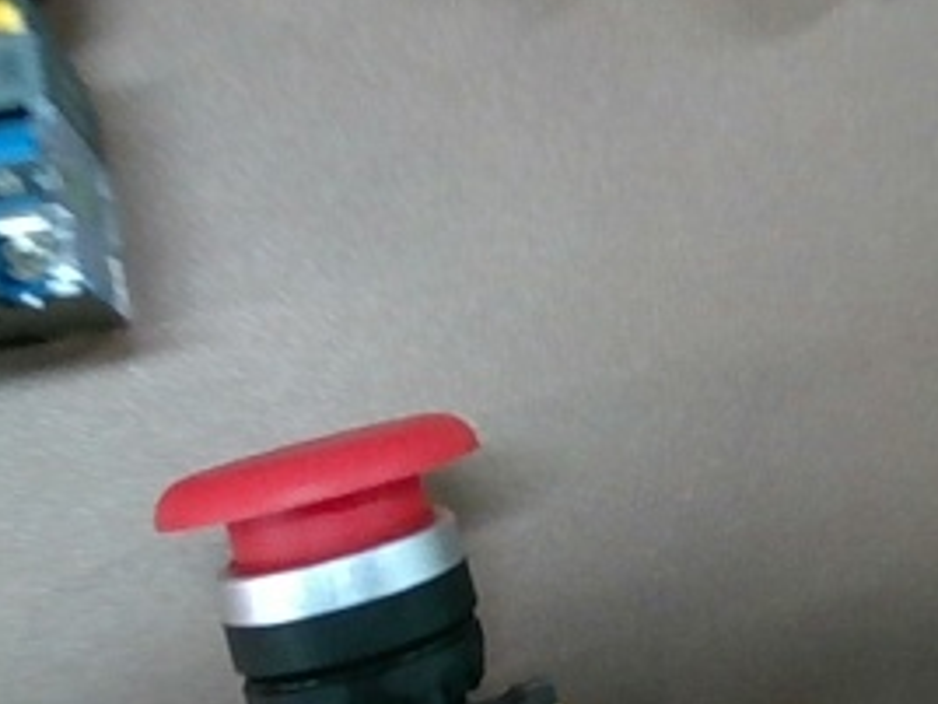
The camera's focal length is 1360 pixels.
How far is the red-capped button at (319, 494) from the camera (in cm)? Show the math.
Physical size ≈ 1.3 cm
Endpoints: (306, 441), (335, 553)
Size in the image = √((335 - 306)² + (553 - 441)²) = 116 px
Distance = focal length × physical size / size in the image = 1360 × 1.3 / 116 = 15.2 cm
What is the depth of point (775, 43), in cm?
21.1
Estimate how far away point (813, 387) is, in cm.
20.4
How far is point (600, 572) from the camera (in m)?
0.198
